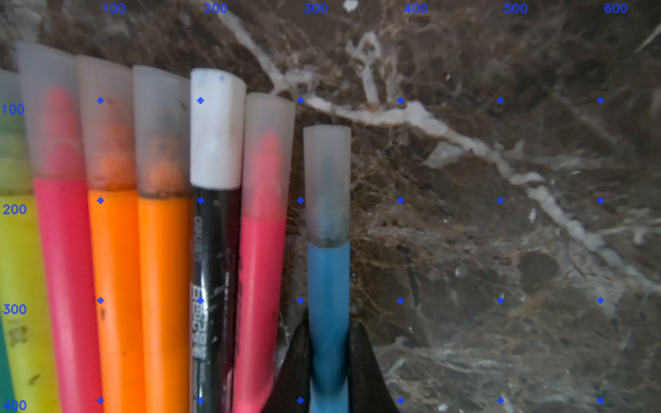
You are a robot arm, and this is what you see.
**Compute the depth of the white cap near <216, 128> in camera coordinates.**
The image puts the white cap near <216, 128> at a depth of 6.8 cm.

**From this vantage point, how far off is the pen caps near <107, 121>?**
From the viewpoint of this photo, the pen caps near <107, 121> are 6.9 cm away.

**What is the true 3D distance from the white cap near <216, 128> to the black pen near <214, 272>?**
The Euclidean distance from the white cap near <216, 128> to the black pen near <214, 272> measures 4.3 cm.

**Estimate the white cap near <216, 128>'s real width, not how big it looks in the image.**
Width-wise, the white cap near <216, 128> comes in at 1.6 cm.

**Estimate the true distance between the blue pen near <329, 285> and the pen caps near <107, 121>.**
A string stretched from the blue pen near <329, 285> to the pen caps near <107, 121> would measure 8.3 cm.

